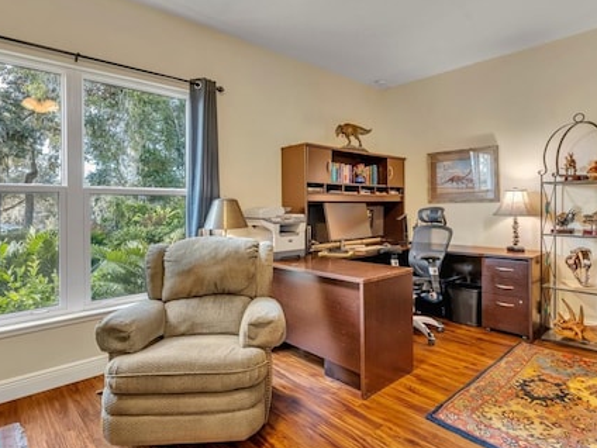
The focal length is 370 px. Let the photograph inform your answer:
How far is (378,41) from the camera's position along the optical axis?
10.9 ft

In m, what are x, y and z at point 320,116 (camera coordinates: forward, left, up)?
(3.99, -0.24, 1.18)

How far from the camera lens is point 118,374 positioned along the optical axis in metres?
1.70

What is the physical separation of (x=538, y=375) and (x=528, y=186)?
183cm

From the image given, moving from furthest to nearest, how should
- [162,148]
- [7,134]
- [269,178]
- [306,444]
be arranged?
[269,178]
[162,148]
[7,134]
[306,444]

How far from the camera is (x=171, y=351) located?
1825 millimetres

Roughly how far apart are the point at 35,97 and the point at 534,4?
3.60m

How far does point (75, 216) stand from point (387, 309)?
218 cm

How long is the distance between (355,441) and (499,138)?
3.21 m

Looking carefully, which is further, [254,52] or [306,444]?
[254,52]

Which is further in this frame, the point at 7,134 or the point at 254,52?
the point at 254,52

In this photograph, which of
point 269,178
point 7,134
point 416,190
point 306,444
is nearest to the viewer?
point 306,444

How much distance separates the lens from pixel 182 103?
120 inches

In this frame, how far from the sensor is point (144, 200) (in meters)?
2.87

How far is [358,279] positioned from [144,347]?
123 centimetres

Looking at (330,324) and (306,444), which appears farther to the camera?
(330,324)

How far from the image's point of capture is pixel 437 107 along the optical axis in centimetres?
419

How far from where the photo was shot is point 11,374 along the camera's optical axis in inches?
89.5

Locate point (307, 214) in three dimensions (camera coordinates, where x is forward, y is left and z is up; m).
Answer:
(3.46, -0.09, 0.10)

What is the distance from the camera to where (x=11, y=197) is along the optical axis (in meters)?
2.32

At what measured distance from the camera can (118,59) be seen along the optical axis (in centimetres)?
261

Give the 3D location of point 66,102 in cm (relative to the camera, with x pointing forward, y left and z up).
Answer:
(245, 156, 82)

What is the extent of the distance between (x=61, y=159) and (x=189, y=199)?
0.90 m
